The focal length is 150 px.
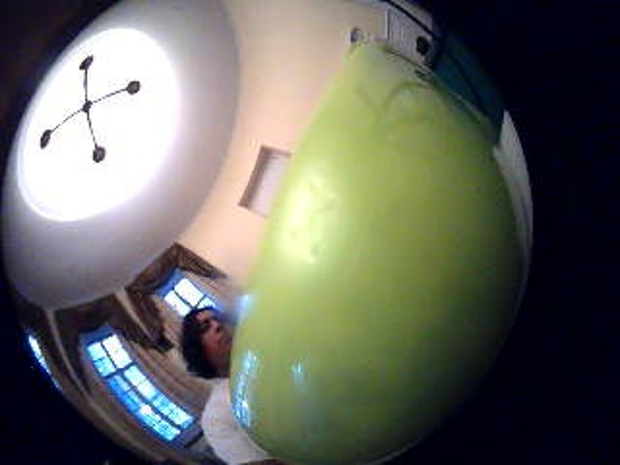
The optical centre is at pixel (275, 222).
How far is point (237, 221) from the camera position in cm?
318.4

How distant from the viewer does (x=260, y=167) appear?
3380 mm

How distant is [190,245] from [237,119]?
316.0cm

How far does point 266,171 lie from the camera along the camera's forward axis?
11.143 feet

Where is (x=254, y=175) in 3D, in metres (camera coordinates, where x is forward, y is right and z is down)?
(3.340, -0.460, -1.081)

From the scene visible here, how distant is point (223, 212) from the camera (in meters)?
3.318

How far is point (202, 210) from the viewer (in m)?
3.424

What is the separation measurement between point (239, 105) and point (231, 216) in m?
2.626

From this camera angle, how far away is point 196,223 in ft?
10.767

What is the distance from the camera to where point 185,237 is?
314.6 centimetres

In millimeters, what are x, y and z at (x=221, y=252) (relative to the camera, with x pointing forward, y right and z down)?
(2976, -1098, 636)

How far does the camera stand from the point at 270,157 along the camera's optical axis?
337.2 cm

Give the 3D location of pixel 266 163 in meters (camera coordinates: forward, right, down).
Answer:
(3.403, -0.199, -1.389)

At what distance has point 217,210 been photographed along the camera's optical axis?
3361 millimetres
